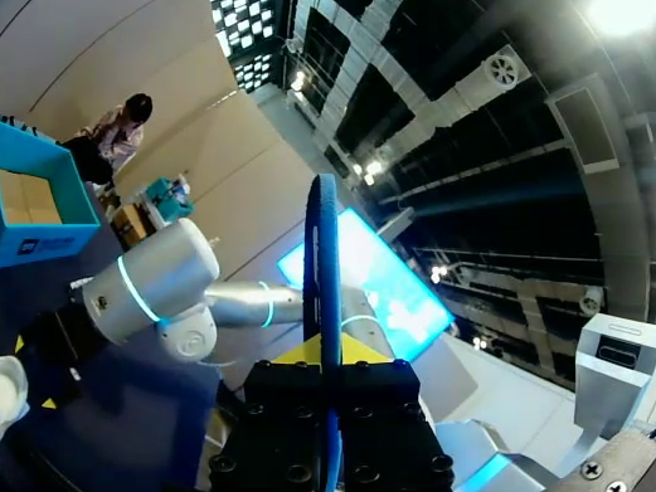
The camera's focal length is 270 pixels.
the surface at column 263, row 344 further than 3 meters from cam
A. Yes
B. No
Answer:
B
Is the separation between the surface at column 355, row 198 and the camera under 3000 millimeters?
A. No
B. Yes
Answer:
A
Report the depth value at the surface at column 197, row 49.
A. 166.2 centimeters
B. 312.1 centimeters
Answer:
A
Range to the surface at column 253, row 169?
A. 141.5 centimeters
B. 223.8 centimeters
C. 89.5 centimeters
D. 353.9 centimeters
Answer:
B
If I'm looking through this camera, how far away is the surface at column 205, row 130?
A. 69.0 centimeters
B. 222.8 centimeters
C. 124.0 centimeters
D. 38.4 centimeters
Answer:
B
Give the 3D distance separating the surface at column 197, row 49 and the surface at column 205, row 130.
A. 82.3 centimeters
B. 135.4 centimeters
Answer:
A
